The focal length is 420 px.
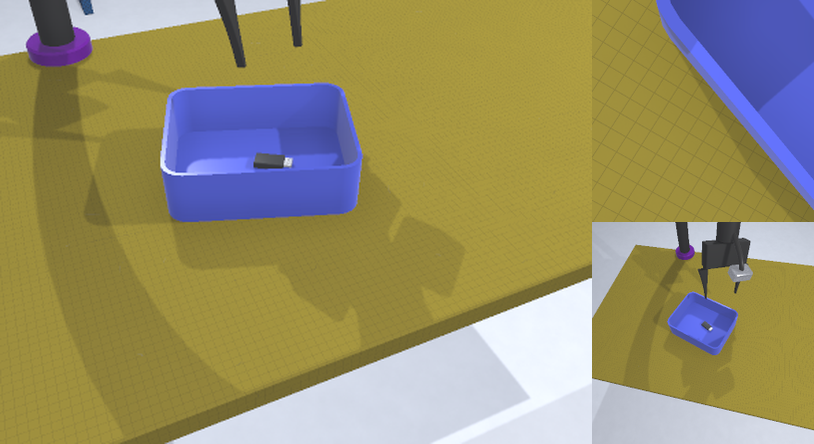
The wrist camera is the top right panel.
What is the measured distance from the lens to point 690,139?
0.205 m

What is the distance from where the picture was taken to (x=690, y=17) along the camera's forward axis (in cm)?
19.6

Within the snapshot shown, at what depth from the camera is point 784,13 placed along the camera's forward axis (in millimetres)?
199

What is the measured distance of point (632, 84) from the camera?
0.201 m

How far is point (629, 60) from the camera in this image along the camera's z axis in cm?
20.0

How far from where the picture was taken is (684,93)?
20.3 cm
